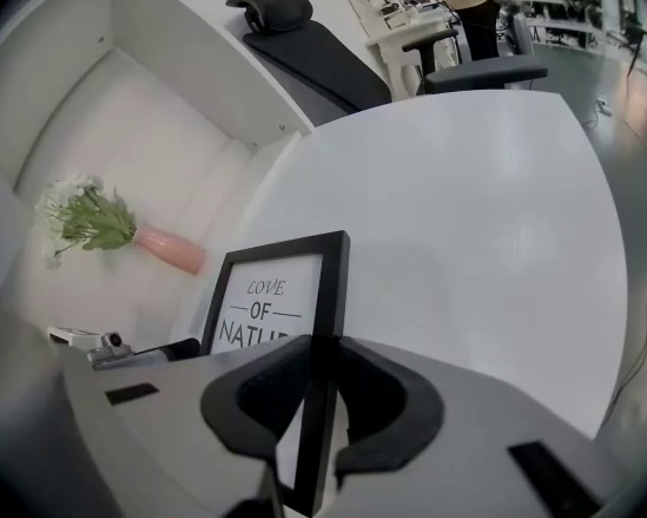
Estimate the real-world distance between the surface at 393,230 and the surface at 176,225. Answer in cm.
46.0
Please verify whether the lens is less than 4.9cm from the surface at 393,230. Return a boolean.
false
As seen in the photo, which lies farther from the camera: the surface at 246,247 or the surface at 176,225?
surface at 176,225
ok so the surface at 290,296 and the surface at 431,237, which one is further away from the camera in this shot
surface at 290,296
Give me the depth of the surface at 457,246. Answer in cm.
8.7
Please compute the straight-line distance between the surface at 246,247 and the surface at 431,237. Answer in cm.
21.0
Range to the surface at 283,307? Answer in cm.
13.3
